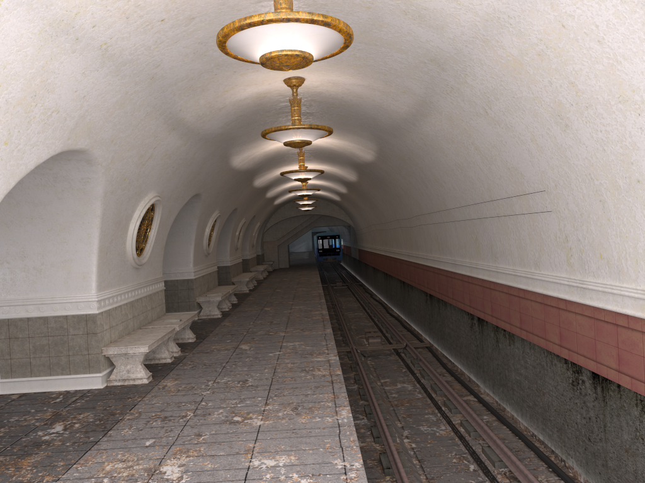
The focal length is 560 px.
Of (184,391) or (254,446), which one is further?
(184,391)

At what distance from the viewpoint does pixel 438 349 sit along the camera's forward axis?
518 inches

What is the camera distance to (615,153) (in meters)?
4.54

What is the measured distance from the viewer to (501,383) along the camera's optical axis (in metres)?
8.79

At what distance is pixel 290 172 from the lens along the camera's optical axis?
481 inches

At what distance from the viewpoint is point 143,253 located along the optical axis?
9126 mm

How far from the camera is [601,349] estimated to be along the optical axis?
545cm

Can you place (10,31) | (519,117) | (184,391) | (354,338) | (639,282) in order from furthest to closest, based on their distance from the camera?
1. (354,338)
2. (184,391)
3. (519,117)
4. (639,282)
5. (10,31)

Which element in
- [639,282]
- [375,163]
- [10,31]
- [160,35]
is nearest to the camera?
[10,31]

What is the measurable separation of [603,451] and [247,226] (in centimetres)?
2032

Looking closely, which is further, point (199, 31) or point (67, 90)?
point (199, 31)

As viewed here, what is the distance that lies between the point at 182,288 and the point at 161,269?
2884mm

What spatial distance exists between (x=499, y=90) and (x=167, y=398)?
16.5 feet

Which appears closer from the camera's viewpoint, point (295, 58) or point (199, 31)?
point (295, 58)

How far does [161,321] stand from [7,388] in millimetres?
2718

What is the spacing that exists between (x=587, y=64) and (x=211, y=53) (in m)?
3.75

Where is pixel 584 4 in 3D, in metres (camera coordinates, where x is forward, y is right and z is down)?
(3.68, 1.73, -1.56)

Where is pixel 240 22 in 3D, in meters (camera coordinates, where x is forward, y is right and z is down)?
(3.70, -0.54, -1.45)

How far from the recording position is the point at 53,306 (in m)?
7.23

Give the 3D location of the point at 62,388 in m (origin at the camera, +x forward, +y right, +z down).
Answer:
(7.23, -3.36, 1.91)

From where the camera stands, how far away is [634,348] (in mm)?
4873

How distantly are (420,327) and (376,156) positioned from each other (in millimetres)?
5339

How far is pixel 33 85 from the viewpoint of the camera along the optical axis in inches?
171
